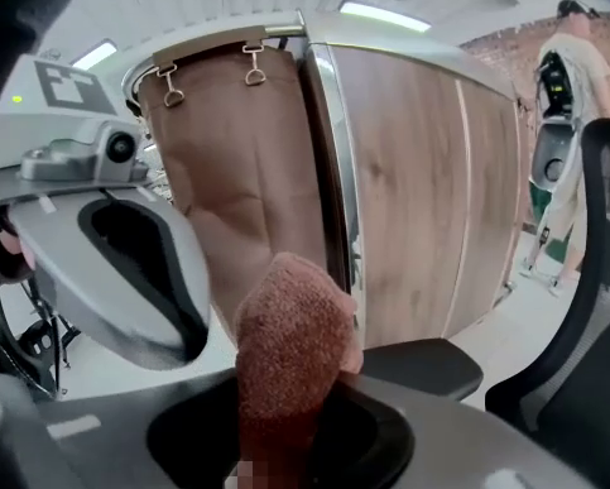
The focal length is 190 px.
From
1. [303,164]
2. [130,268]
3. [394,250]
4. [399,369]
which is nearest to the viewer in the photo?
[130,268]

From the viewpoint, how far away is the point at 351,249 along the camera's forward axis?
356 millimetres

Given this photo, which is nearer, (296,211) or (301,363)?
(301,363)

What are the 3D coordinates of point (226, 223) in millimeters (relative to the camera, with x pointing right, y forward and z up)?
(-134, 312, 39)

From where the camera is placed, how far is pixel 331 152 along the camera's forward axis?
0.30m

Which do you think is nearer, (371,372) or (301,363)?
(301,363)

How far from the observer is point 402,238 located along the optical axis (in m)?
0.39

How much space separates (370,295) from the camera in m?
0.41

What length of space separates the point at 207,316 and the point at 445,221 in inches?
20.48

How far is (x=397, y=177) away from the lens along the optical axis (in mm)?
341

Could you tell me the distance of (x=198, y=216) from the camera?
0.29 meters

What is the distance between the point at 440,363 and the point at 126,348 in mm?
245

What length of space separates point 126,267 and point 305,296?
0.240 feet

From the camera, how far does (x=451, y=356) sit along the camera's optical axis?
0.16m

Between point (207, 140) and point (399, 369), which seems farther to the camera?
point (207, 140)

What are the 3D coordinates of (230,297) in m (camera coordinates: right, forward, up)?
(-0.149, 0.353, -0.105)

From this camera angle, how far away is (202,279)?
8.0 cm

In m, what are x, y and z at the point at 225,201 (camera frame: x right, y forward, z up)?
(-0.130, 0.298, 0.073)

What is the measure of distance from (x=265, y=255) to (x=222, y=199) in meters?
0.13

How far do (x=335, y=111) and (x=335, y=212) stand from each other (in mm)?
168

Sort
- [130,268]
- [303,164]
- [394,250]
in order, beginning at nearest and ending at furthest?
[130,268] < [303,164] < [394,250]

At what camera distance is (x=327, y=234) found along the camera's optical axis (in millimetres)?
374

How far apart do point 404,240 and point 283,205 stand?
0.862ft
